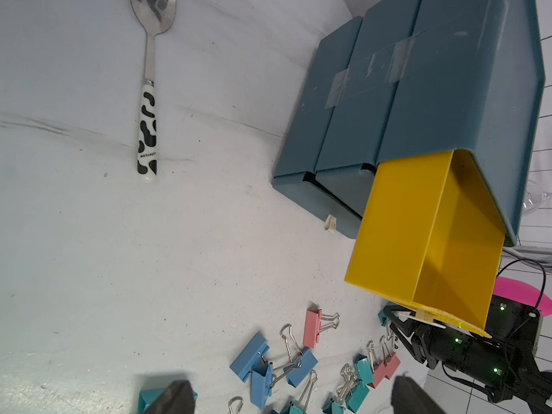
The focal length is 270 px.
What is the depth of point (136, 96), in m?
0.242
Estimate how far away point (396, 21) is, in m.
0.269
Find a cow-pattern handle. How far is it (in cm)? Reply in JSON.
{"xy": [146, 130], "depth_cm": 24.1}
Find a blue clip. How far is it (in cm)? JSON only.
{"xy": [257, 348], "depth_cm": 33.5}
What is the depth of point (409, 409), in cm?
8.0
